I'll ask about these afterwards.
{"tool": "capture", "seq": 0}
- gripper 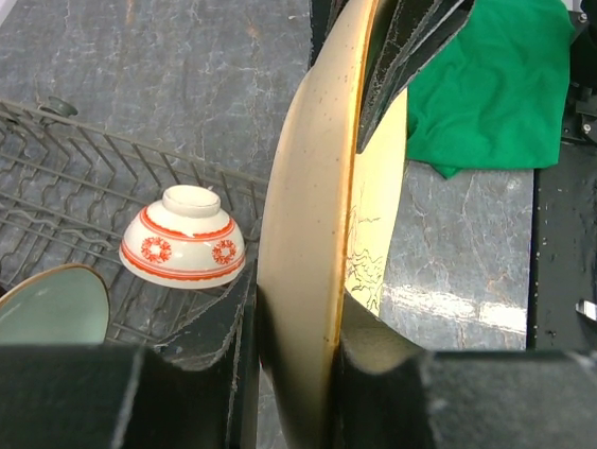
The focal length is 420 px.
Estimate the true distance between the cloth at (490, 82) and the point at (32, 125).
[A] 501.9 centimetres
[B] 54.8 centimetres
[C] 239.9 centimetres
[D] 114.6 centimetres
[B]

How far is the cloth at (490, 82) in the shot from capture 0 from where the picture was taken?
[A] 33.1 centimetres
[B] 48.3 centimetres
[B]

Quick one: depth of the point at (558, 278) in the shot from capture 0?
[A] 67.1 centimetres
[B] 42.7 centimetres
[B]

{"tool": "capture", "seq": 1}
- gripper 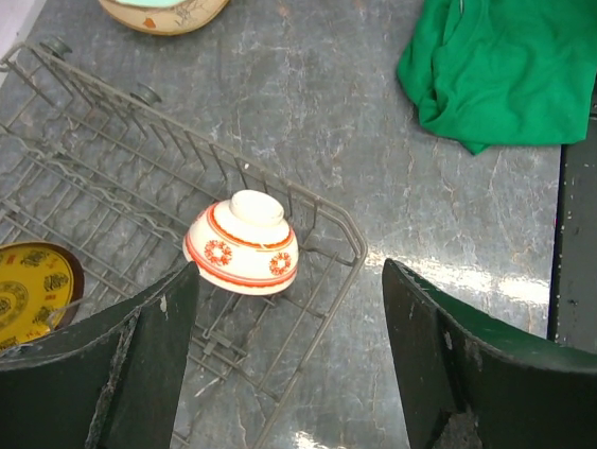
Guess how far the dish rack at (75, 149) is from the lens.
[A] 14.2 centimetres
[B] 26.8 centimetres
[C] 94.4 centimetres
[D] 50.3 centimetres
[D]

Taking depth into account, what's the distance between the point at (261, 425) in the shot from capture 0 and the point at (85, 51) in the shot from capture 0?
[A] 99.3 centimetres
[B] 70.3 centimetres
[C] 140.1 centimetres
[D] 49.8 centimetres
[D]

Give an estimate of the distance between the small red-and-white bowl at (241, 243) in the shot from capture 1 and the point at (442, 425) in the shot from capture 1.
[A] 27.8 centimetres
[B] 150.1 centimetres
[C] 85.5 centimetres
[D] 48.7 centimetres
[A]

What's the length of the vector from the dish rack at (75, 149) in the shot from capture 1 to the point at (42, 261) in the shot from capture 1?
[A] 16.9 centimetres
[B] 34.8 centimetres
[A]

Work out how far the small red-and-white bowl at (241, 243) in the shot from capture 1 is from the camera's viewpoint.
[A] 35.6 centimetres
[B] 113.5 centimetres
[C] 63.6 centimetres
[A]

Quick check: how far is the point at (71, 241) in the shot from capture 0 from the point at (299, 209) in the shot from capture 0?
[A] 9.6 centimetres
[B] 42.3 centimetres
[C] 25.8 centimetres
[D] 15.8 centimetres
[B]

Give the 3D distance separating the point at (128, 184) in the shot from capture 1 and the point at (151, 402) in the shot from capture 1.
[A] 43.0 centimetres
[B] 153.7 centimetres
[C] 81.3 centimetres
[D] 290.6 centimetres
[A]

